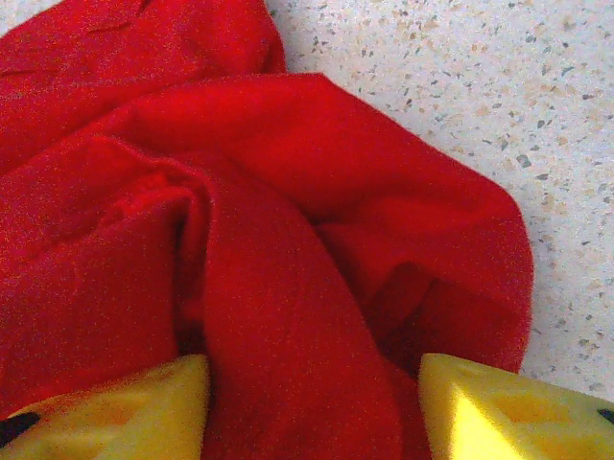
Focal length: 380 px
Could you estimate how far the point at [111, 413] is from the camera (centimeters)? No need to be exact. About 7 cm
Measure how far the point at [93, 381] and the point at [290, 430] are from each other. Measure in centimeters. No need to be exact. About 4 cm
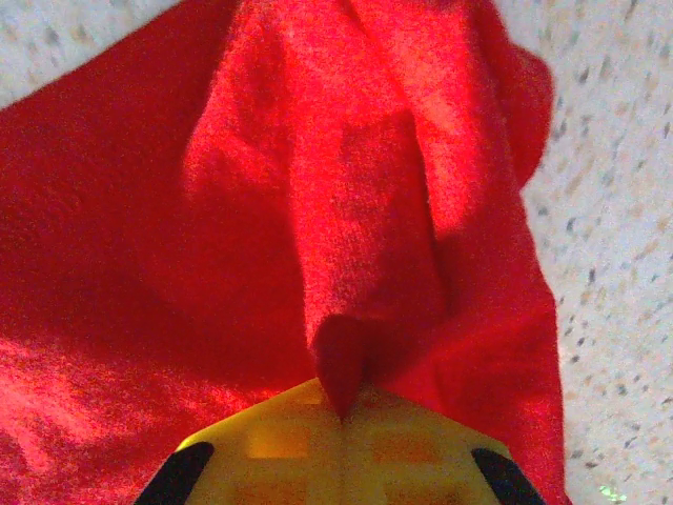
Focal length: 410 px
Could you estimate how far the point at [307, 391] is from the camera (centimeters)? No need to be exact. About 8 cm
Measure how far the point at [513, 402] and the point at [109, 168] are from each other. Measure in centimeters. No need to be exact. About 11 cm
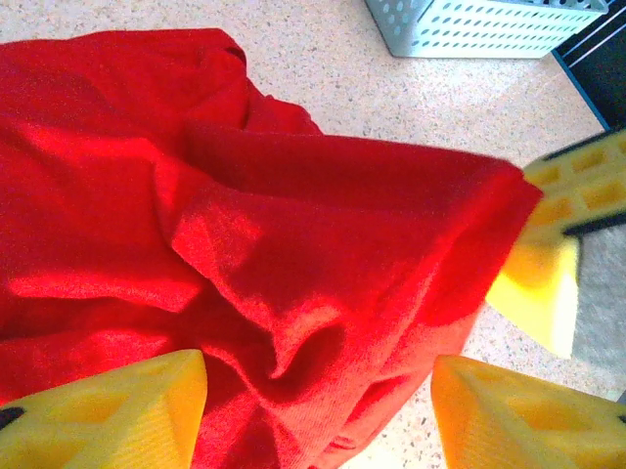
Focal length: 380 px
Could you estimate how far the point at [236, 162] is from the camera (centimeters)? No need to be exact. About 20 cm
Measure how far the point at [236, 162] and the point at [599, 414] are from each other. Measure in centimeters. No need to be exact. About 18 cm
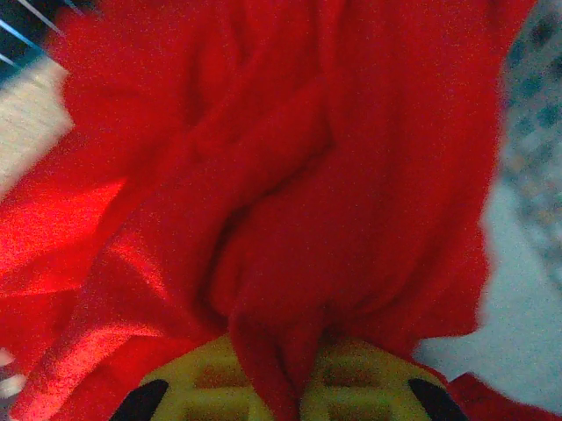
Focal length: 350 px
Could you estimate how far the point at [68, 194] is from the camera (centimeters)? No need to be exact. About 14 cm
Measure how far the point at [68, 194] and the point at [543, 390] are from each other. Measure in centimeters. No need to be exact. About 26 cm
